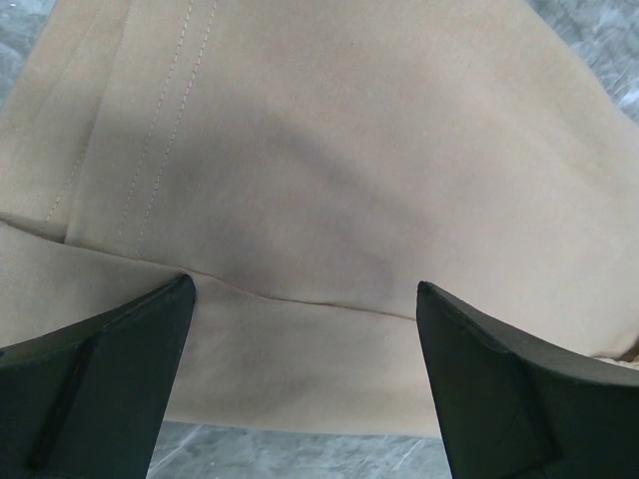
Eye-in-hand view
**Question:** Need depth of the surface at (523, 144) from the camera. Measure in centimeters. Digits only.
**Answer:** 19.5

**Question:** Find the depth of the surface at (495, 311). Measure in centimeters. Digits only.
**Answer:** 23.0

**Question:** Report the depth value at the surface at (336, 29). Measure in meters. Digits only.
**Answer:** 0.142

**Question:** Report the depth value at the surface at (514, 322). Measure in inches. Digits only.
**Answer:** 9.5

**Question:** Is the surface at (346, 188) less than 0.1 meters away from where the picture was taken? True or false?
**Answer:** false

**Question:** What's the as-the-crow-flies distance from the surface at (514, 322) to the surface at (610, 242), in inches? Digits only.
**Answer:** 3.4

